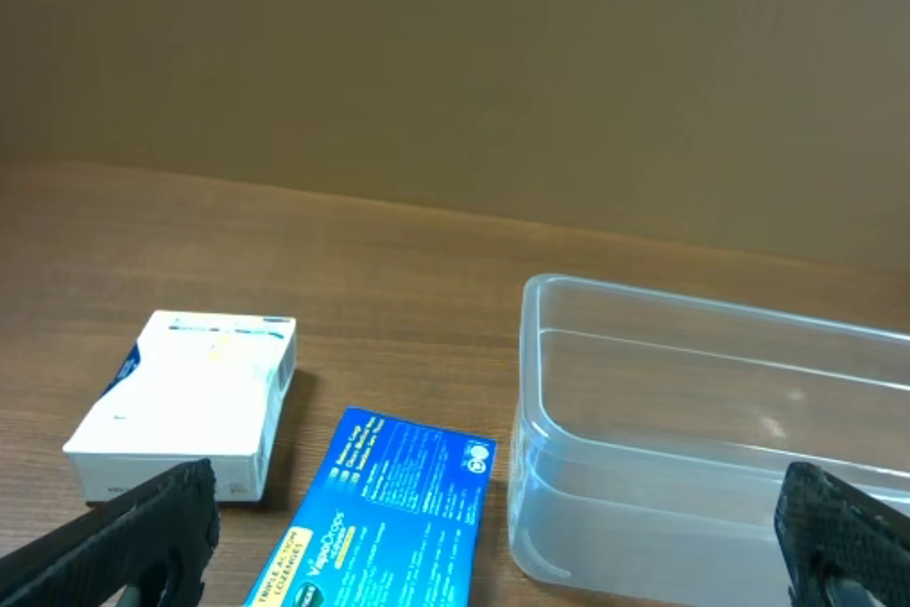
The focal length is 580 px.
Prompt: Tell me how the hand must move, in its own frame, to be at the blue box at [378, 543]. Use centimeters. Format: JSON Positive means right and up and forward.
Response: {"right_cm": -5.0, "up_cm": -12.7, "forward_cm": 9.5}

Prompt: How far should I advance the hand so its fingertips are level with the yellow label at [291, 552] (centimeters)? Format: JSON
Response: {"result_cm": 8.7}

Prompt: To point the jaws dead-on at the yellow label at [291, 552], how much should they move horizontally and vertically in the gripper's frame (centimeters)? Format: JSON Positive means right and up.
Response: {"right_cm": -8.2, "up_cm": -12.2}

